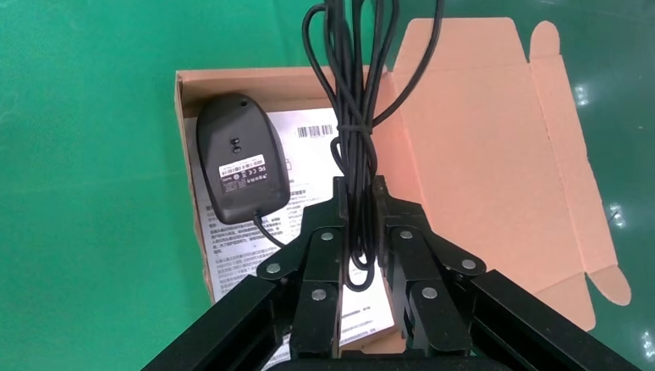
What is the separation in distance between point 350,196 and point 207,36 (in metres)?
0.246

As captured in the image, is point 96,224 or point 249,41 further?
point 249,41

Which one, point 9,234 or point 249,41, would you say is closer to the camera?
point 9,234

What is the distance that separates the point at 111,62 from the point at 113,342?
202 millimetres

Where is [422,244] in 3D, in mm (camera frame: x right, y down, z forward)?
(28, 17, 109)

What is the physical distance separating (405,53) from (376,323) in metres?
0.239

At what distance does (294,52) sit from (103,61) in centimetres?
15.8

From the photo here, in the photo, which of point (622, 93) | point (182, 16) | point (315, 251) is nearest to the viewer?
point (315, 251)

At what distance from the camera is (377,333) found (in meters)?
0.325

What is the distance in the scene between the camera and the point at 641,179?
503 millimetres

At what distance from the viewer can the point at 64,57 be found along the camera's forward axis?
26.8 centimetres

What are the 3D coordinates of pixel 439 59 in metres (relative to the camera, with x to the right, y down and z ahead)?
(0.103, -0.115, 0.335)

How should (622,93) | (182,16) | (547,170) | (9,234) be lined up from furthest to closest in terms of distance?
(622,93) > (547,170) > (182,16) > (9,234)

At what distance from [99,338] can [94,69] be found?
0.190m

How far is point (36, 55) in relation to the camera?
26.1 centimetres

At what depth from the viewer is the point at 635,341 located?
434 mm

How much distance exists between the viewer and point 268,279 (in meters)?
0.097

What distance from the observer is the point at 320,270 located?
0.321ft

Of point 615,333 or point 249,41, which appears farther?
point 615,333

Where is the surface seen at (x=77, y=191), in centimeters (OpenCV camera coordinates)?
(-17.2, 0.4, 25.7)

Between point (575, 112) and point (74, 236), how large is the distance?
47.9 centimetres

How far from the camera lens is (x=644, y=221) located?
484 millimetres

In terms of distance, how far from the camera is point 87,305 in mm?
248
